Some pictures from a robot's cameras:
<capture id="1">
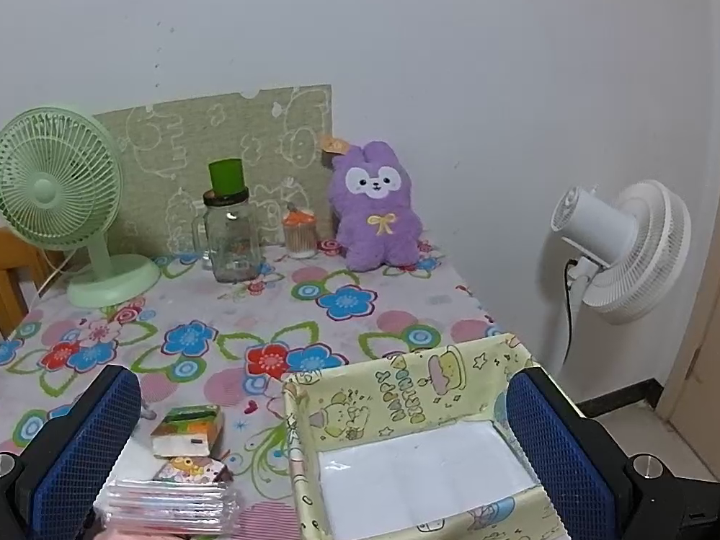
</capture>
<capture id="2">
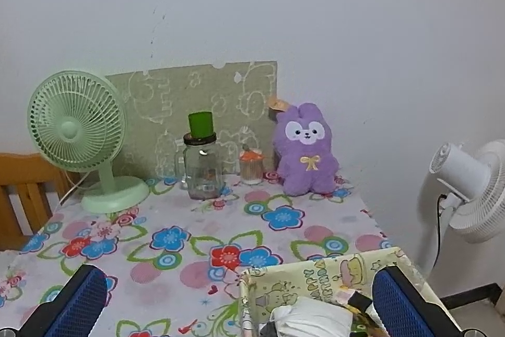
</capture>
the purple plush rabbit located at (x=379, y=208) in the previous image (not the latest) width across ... 0.127 m
